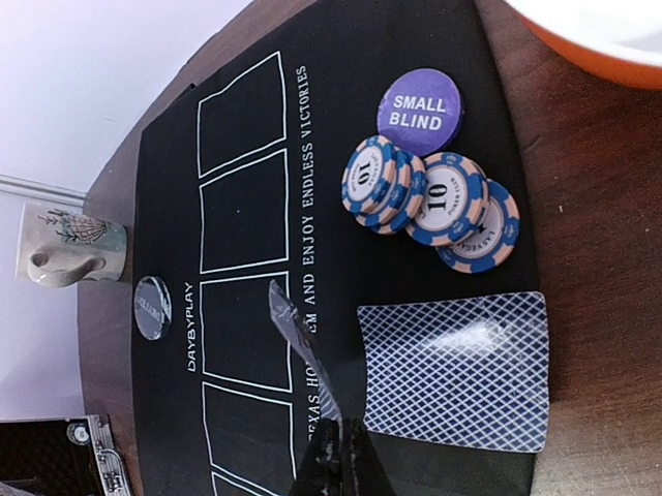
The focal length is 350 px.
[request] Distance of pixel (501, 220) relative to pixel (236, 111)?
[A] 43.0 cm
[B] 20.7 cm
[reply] [B]
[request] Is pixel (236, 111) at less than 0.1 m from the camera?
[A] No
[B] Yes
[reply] [A]
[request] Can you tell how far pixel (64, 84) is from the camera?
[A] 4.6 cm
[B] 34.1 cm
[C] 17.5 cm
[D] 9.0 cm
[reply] [B]
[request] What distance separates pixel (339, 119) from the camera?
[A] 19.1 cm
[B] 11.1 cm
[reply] [A]
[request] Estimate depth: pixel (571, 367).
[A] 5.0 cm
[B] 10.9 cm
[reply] [B]
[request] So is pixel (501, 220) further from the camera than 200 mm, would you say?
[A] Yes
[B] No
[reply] [B]
